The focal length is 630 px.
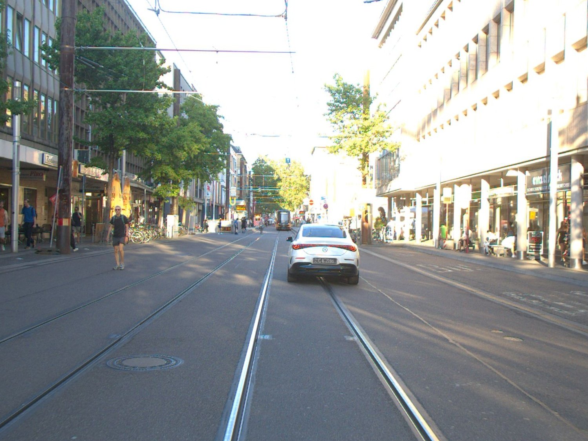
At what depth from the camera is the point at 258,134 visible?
49468 mm

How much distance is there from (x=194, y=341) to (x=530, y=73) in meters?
22.0

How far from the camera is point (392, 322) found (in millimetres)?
9851

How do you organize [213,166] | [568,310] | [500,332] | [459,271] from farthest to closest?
1. [213,166]
2. [459,271]
3. [568,310]
4. [500,332]

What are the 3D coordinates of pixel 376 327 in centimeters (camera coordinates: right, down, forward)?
(122, 150, 935)

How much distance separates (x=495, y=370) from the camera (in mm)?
6835

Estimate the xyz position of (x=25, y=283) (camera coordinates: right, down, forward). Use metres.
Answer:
(-5.93, 1.33, 14.11)

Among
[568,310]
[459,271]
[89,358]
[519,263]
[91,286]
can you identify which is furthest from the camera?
[519,263]

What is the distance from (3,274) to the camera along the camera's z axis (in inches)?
625

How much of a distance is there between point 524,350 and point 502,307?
4646 millimetres

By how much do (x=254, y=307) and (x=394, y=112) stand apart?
4377 cm

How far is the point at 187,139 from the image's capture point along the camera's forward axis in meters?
43.7

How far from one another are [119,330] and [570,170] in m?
18.9

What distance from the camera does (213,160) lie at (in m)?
55.4

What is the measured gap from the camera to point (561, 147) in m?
22.7

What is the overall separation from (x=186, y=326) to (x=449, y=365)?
13.0ft

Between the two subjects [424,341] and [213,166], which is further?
[213,166]

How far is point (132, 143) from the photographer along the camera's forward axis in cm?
3190

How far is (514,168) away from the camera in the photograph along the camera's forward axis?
2833 centimetres

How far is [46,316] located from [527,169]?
72.3 ft

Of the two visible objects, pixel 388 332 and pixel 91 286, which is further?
pixel 91 286

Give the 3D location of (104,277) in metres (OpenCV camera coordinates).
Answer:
(-4.89, 1.40, 16.39)
